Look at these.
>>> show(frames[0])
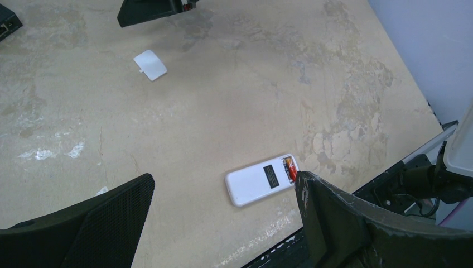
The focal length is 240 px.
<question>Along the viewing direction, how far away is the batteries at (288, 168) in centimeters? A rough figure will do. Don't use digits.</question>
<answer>forty-one centimetres</answer>
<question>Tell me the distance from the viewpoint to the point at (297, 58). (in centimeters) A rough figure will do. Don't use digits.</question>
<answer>fifty-two centimetres</answer>
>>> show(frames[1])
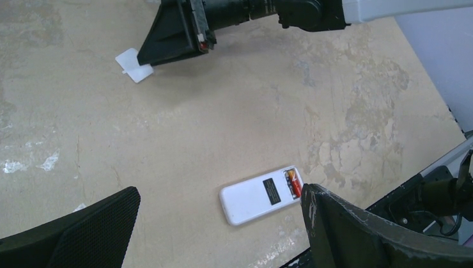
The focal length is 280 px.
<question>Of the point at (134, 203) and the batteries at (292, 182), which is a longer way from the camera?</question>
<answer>the batteries at (292, 182)</answer>
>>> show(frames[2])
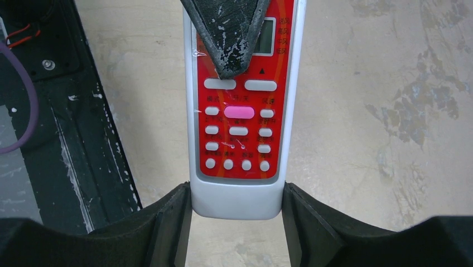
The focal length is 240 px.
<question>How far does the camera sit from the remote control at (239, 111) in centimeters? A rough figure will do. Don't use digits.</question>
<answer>twelve centimetres</answer>
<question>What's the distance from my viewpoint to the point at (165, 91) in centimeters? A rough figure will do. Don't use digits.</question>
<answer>thirty-four centimetres</answer>
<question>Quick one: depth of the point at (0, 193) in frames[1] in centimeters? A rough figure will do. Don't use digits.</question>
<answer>thirty centimetres</answer>
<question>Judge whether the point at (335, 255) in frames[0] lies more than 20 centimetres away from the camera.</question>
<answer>no</answer>
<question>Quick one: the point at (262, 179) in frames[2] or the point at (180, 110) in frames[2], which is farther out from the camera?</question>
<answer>the point at (180, 110) in frames[2]</answer>
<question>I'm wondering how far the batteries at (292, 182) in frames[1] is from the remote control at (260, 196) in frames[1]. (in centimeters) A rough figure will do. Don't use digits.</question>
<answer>six centimetres</answer>
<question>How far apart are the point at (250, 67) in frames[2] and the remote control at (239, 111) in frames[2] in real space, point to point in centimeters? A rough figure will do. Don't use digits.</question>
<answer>two centimetres</answer>
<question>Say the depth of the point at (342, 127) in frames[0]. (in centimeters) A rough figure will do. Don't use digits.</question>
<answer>fifty centimetres</answer>
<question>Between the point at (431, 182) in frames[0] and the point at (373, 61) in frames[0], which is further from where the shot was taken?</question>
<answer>the point at (373, 61) in frames[0]</answer>
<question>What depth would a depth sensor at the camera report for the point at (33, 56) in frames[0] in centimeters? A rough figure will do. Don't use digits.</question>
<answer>thirty-four centimetres</answer>
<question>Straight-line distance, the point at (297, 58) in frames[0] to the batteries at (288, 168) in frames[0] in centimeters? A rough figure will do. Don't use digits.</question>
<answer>twenty-five centimetres</answer>
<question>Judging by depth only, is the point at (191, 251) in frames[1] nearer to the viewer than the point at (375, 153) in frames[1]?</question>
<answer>yes</answer>
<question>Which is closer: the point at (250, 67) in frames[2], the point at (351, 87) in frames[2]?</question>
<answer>the point at (250, 67) in frames[2]</answer>
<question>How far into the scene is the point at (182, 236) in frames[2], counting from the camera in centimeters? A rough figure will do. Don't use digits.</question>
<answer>eleven centimetres</answer>
